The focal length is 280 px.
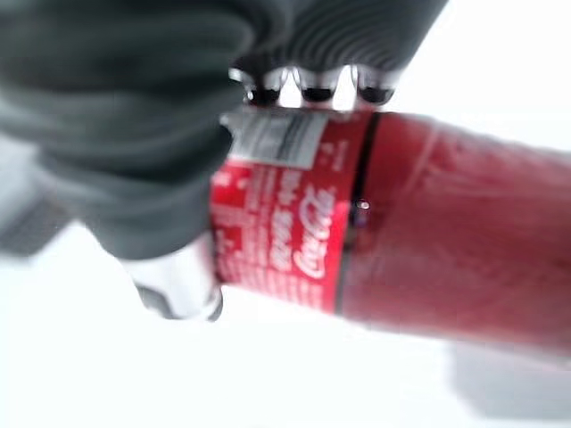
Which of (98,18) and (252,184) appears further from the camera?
(252,184)

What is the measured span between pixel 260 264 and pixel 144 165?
47mm

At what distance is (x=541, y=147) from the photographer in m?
0.073

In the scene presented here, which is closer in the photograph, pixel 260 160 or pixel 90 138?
pixel 90 138

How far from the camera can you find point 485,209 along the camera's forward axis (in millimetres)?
68

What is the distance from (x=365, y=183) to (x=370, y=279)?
0.026 meters

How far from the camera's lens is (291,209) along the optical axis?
0.079m

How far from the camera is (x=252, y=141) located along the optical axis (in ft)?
0.287

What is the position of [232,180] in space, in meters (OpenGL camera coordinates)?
(-0.012, 0.014, -0.084)

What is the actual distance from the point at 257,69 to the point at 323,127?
0.083 ft

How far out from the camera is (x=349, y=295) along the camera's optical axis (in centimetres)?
8.1

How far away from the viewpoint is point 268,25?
56 mm

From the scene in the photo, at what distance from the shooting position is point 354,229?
74 millimetres

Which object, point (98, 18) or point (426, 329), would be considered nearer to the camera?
point (98, 18)

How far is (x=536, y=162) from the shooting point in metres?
0.069

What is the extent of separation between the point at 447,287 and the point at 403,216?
0.83 inches

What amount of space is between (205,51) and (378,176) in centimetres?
5.1

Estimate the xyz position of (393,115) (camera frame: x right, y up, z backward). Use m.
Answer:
(0.036, 0.034, -0.085)

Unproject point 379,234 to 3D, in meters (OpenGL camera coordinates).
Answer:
(0.028, -0.002, -0.073)

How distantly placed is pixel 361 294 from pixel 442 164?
1.60 inches

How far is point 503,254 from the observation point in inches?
2.59
